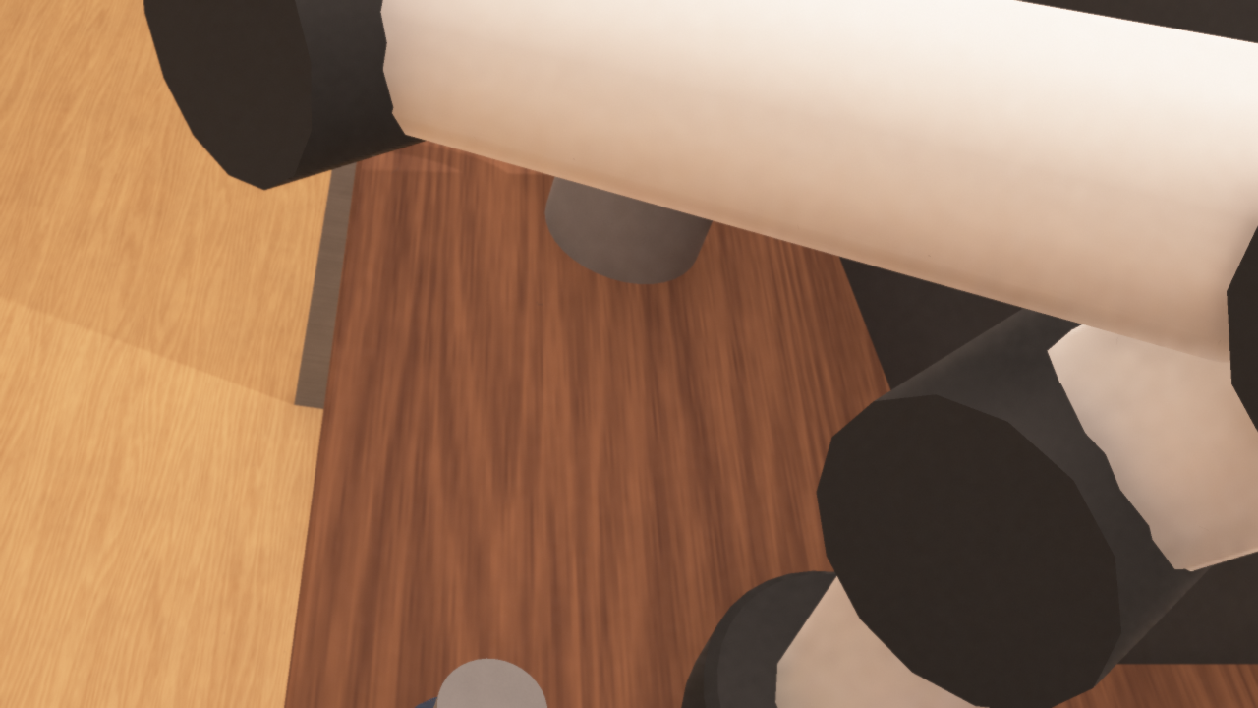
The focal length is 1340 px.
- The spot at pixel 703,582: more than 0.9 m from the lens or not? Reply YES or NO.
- NO
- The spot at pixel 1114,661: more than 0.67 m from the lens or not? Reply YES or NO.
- NO
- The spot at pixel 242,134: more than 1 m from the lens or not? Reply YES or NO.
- NO
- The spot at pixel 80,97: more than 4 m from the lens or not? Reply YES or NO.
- NO
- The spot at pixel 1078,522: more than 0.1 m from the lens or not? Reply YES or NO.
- YES
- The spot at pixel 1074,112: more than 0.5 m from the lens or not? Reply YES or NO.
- NO
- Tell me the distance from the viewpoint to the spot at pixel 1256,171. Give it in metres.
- about 0.281 m
